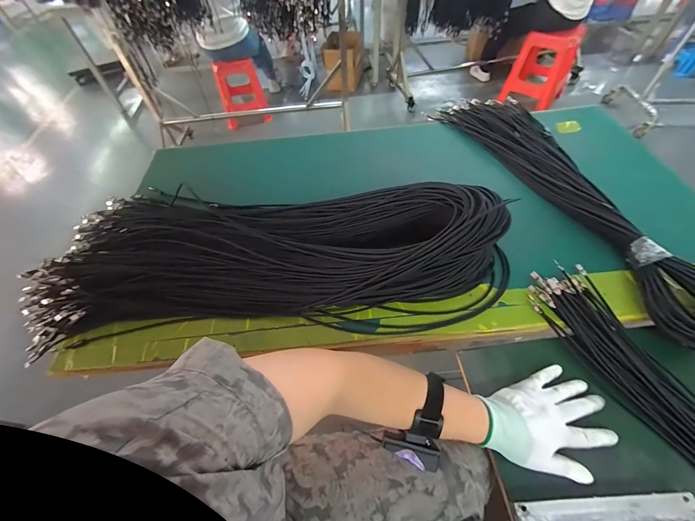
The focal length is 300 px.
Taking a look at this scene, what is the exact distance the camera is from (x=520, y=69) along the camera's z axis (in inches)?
83.78

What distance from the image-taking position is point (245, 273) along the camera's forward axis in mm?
504

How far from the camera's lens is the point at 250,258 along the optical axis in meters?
0.513

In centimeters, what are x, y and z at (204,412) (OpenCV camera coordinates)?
(-10.0, 10.7, 20.8)

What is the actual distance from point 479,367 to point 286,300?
0.318 meters

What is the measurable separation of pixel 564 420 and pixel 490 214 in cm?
28.8

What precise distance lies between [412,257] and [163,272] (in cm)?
41.6

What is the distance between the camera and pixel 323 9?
4.786 feet

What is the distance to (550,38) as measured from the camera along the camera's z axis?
6.444ft

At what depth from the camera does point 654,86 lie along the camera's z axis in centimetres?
188.0

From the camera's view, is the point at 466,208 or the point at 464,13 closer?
the point at 466,208

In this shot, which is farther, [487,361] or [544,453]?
[487,361]

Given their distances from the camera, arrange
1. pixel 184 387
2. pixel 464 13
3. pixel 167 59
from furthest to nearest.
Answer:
pixel 464 13, pixel 167 59, pixel 184 387

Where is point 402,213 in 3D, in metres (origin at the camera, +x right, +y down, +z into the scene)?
(0.097, -0.083, 0.526)

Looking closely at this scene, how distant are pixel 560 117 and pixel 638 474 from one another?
2.646 ft

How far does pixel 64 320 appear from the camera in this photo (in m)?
0.499

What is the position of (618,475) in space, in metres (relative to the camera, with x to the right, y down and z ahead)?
(0.325, 0.257, 0.356)

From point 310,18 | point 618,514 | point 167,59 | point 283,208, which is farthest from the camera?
point 167,59

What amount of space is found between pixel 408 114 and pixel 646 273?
210.6 cm

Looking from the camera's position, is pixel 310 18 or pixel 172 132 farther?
pixel 172 132

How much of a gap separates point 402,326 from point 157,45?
2.102 m

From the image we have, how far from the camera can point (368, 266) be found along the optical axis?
468mm

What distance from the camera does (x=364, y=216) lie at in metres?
0.538
